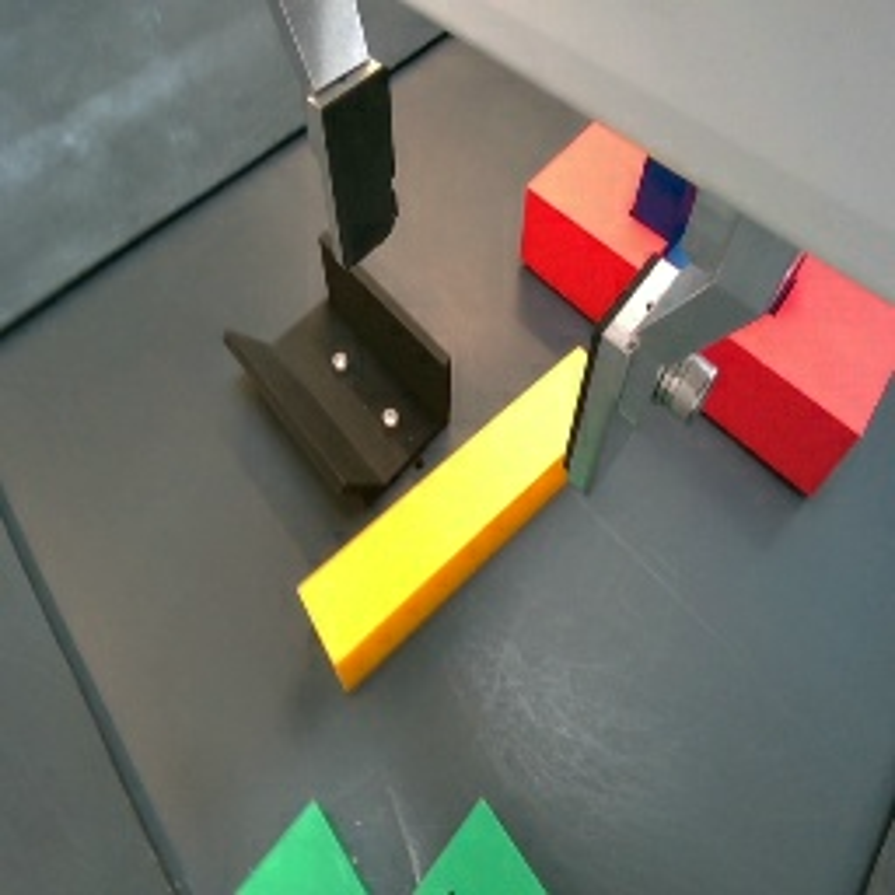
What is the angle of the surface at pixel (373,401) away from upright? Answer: 90°
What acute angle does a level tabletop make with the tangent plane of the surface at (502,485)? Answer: 0°
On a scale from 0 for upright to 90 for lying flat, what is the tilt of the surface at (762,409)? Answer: 0°
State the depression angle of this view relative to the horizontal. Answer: 56°
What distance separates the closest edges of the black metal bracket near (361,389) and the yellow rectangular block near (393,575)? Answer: 1 inch
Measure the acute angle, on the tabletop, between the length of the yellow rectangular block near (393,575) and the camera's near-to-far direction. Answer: 51°
